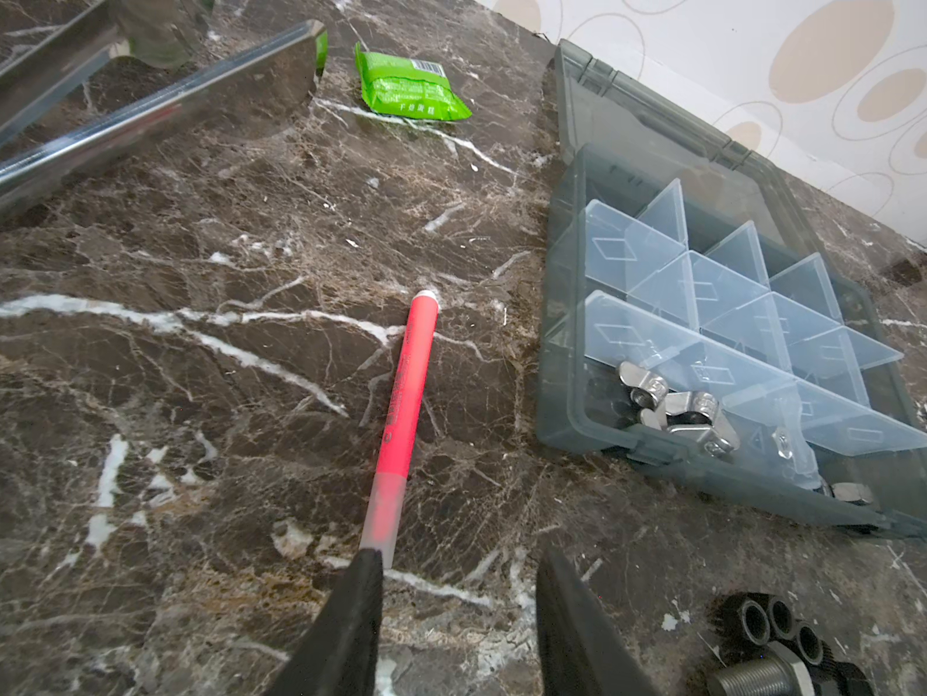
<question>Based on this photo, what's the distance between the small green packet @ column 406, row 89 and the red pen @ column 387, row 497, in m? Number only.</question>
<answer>0.256</answer>
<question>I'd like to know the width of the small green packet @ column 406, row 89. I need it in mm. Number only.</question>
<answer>40</answer>
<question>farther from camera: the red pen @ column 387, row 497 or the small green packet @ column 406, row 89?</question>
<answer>small green packet</answer>
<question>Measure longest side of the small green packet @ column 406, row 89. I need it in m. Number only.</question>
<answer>0.077</answer>
